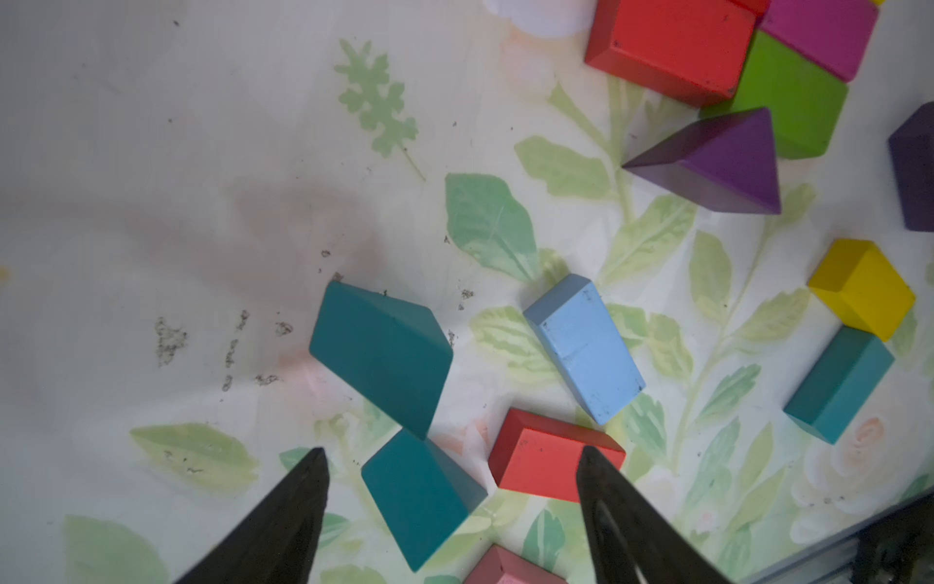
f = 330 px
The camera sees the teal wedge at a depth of 13.2 centimeters.
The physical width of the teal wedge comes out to 4.3 centimeters.
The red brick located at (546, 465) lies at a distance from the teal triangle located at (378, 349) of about 9.6 centimeters.
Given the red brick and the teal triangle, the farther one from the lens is the red brick.
